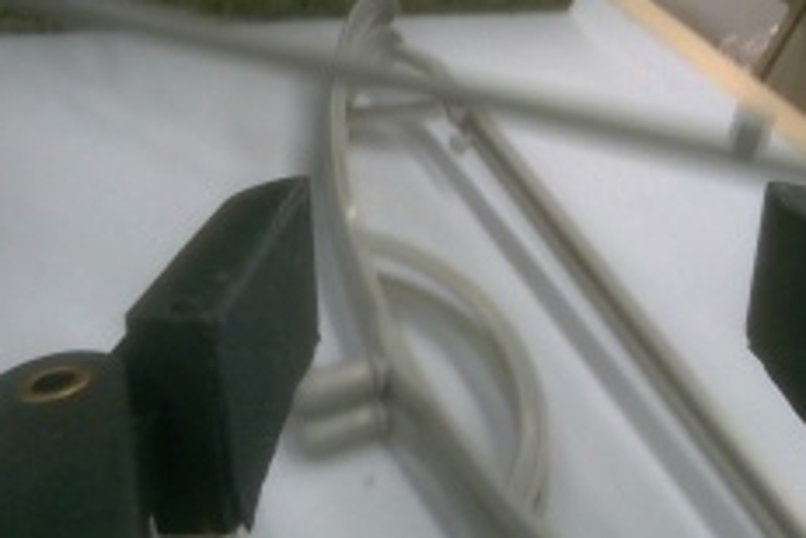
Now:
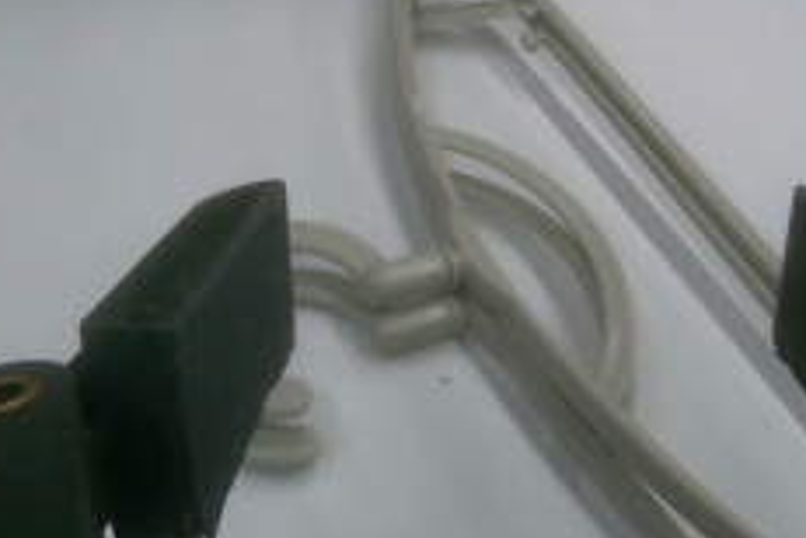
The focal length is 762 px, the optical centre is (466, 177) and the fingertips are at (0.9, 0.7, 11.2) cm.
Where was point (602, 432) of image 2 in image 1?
[512, 532]
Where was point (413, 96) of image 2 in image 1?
[346, 196]
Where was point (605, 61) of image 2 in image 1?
[528, 162]
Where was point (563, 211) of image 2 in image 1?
[482, 311]
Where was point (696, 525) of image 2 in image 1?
out of view
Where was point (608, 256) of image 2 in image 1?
[523, 355]
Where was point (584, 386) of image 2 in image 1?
[497, 486]
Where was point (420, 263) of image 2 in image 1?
[349, 369]
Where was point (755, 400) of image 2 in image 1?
[656, 491]
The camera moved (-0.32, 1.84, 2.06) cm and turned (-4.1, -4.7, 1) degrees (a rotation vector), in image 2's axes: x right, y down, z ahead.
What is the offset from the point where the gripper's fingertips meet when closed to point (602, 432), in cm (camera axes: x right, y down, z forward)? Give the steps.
Same point in image 1: (512, 532)
Lens distortion: small
Without the rotation = (512, 532) rotated by (4.1, 4.7, -1) degrees = (578, 469)
Disparity in y = 469 − 432 = 37 px
Pixels from centre = 469 − 177 = 292 px
Depth = (focal length × move down − pixels from centre × move ahead) / disparity = (762 × 1.84 − 292 × 2.06) / 37 = (1402.08 − 601.52) / 37 = 800.56 / 37 = 21.6 cm
Right of the camera = (x − centre x) × depth / focal length = (602 − 466) × 21.6 / 762 = 3.9 cm
Down from the camera = (y − centre y) × depth / focal length = (432 − 177) × 21.6 / 762 = 7.2 cm
From the fingertips = (right, down, depth) − fingertips = (3.9, 7.2, 21.6) − (0.9, 0.7, 11.2) = (3.0, 6.5, 10.4) cm
Between the fingers? no
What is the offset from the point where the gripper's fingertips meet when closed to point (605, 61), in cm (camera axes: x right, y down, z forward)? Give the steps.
Same point in image 1: (528, 162)
Lens distortion: small
Without the rotation = (528, 162) rotated by (4.1, 4.7, -1) degrees = (591, 105)
Disparity in y = 105 − 61 = 44 px
Pixels from centre = 105 − 177 = -72 px
Depth = (focal length × move down − pixels from centre × move ahead) / disparity = (762 × 1.84 − (-72) × 2.06) / 44 = (1402.08 − (-148.32)) / 44 = 1550.4 / 44 = 35.2 cm
Right of the camera = (x − centre x) × depth / focal length = (605 − 466) × 35.2 / 762 = 6.4 cm
Down from the camera = (y − centre y) × depth / focal length = (61 − 177) × 35.2 / 762 = -5.4 cm
From the fingertips = (right, down, depth) − fingertips = (6.4, -5.4, 35.2) − (0.9, 0.7, 11.2) = (5.5, -6.1, 24.0) cm
Between the fingers? no
